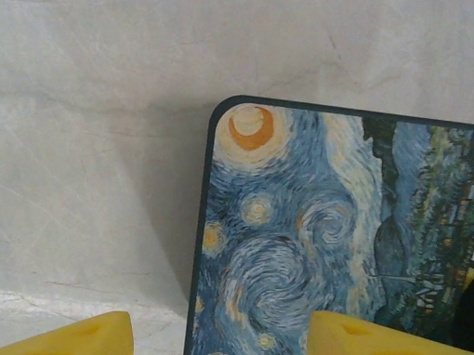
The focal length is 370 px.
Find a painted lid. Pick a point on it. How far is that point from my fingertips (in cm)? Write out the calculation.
Where the fingertips would meet: at (220, 330), depth ≈ 9.3 cm
Painted lid: at (334, 247), depth ≈ 17.1 cm
Forward = object depth - fingertip depth = 17.1 - 9.3 = 7.8 cm
Right of the fingertips ≈ 5.4 cm
Down from the fingertips ≈ -0.9 cm
Distance = √(forward² + right² + down²) = √(7.8² + 5.4² + (-0.9)²) = 9.5 cm
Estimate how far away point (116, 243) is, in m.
0.228
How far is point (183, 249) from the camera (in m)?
0.246
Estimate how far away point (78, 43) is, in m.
0.191
